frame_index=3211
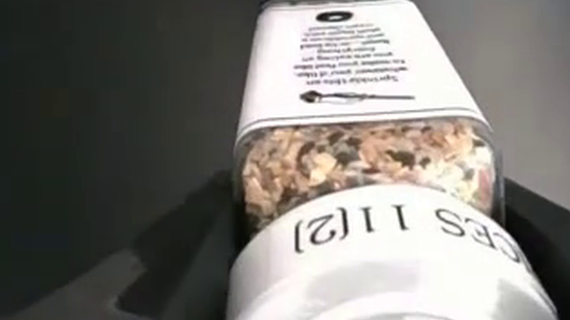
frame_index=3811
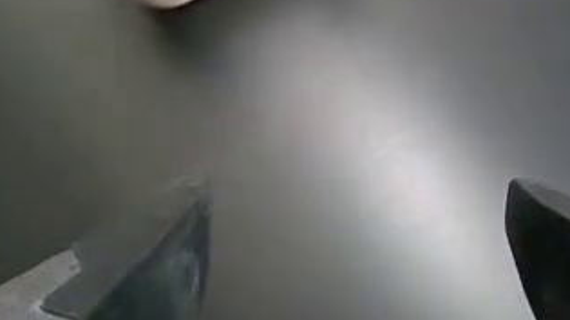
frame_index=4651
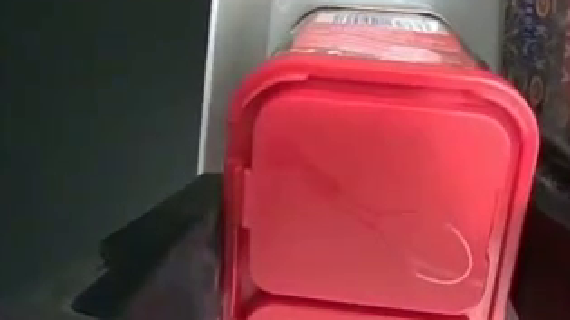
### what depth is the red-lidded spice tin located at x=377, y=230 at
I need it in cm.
9.4

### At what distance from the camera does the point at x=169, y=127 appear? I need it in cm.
19.6

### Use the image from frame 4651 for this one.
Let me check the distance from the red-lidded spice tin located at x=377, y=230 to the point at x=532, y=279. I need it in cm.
2.6

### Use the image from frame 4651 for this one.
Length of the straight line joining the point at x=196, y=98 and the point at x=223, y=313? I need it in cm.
10.1

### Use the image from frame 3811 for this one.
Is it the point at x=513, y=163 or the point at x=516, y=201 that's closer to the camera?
point at x=516, y=201

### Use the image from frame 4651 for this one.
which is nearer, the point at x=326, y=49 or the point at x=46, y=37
point at x=326, y=49

